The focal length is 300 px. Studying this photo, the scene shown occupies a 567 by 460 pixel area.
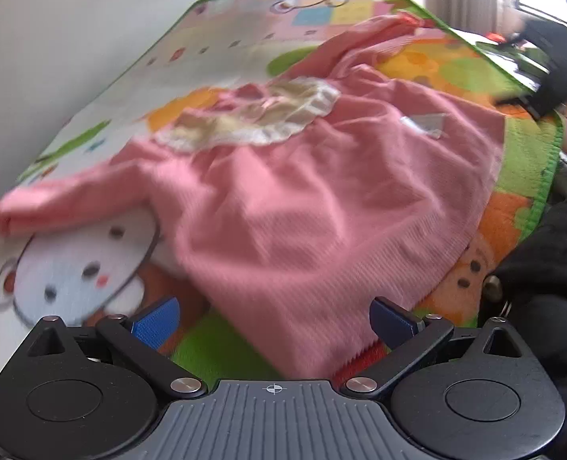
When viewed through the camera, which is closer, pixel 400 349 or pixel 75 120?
pixel 400 349

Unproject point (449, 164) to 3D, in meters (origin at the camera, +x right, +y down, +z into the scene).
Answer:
(0.153, -0.060, 0.241)

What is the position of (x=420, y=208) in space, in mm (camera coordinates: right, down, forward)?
(103, -16, 208)

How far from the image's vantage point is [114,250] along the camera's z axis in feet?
0.76

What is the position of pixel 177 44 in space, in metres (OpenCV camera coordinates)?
(-0.314, -0.561, 0.734)

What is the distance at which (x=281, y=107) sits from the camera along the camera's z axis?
34.1cm

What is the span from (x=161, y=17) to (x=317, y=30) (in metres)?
0.59

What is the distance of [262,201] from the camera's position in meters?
0.23

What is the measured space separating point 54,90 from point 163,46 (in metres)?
0.38

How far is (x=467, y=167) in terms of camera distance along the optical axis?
0.778 ft

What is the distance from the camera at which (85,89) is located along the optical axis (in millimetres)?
724

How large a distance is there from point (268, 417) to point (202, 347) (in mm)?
131

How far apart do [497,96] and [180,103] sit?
20.33 inches

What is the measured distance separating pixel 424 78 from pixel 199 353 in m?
0.48

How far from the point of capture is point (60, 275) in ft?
0.70

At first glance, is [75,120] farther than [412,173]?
Yes

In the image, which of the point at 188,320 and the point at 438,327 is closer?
the point at 438,327

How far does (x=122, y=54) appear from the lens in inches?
29.42

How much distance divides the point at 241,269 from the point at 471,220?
18.3cm

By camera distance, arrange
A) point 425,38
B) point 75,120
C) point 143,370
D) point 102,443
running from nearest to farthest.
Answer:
point 102,443, point 143,370, point 425,38, point 75,120

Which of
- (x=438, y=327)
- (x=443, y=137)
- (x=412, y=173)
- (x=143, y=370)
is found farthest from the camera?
(x=443, y=137)

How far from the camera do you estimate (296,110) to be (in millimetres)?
330

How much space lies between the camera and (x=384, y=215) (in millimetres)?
213
